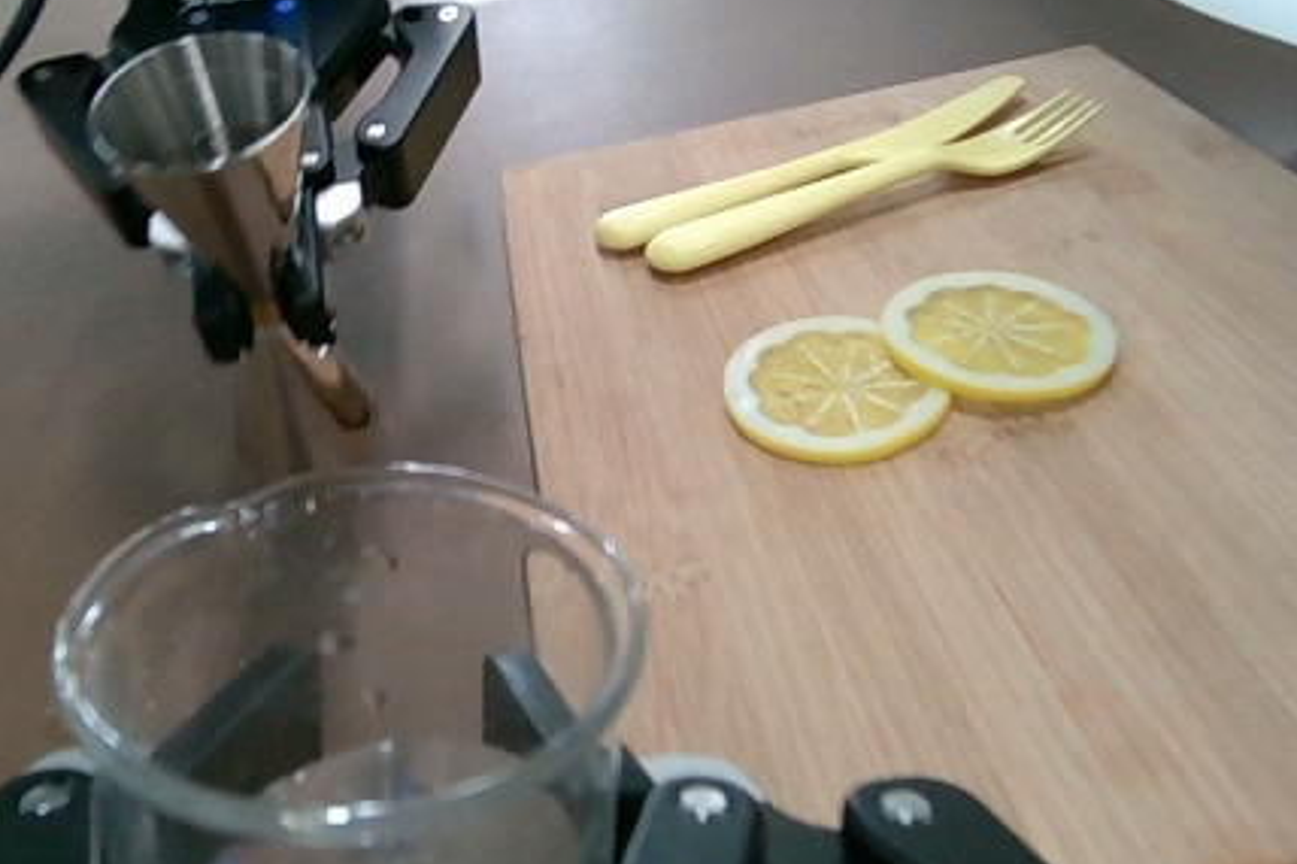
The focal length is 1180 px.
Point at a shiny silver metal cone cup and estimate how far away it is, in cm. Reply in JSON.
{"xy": [201, 116], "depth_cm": 24.1}
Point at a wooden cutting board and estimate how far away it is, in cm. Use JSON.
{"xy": [1143, 613], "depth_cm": 23.1}
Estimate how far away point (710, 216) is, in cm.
38.4
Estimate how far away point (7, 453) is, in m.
0.402
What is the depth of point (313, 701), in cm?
14.2
